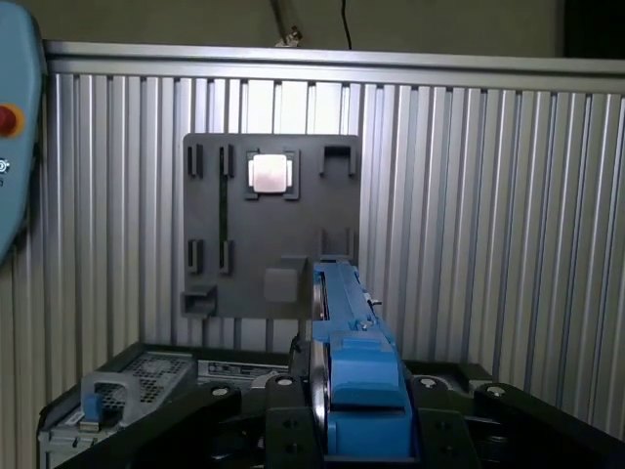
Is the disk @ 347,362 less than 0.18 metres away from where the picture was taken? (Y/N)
Y
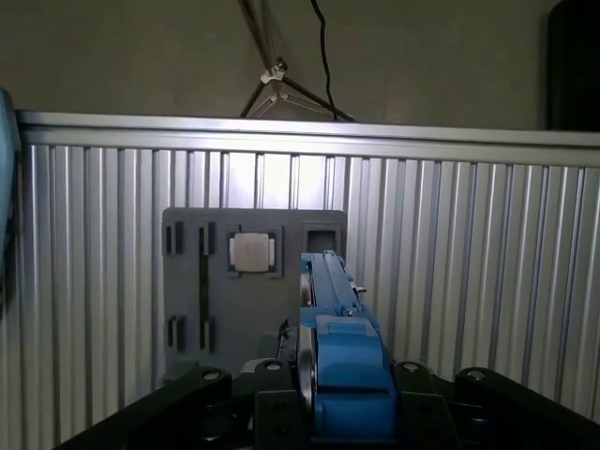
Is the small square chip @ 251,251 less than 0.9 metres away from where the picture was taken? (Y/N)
Y
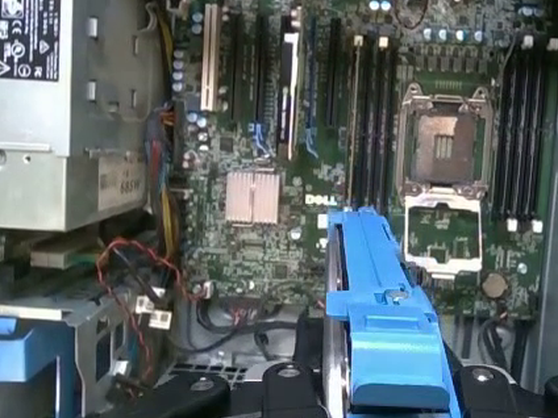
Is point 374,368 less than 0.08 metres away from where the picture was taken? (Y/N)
N
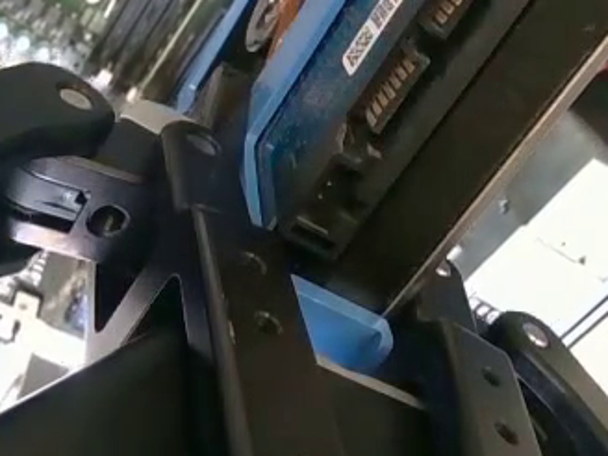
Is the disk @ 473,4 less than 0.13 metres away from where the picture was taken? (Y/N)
Y
